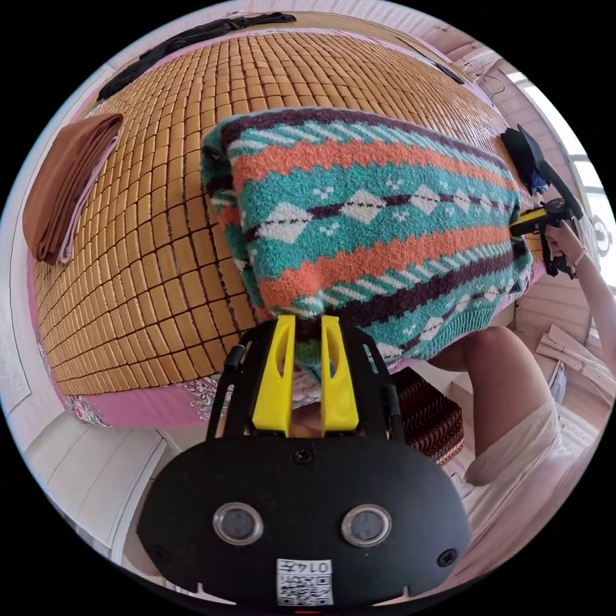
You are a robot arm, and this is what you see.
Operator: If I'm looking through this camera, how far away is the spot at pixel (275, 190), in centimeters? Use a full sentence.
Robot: The distance between the lens and the spot at pixel (275, 190) is 11.0 cm.
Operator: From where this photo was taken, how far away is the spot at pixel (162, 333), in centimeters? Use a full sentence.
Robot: From the lens, the spot at pixel (162, 333) is about 17.7 cm away.
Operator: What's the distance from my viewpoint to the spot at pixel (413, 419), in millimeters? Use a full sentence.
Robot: Looking through the camera, the spot at pixel (413, 419) is about 385 mm away.
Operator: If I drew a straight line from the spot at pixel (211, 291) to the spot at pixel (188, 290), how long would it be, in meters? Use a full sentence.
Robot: The distance separating the spot at pixel (211, 291) and the spot at pixel (188, 290) is roughly 0.028 m.
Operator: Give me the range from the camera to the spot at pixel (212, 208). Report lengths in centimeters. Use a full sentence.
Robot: The camera sees the spot at pixel (212, 208) at a depth of 16.3 cm.
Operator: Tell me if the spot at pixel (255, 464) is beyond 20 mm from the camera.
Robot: yes
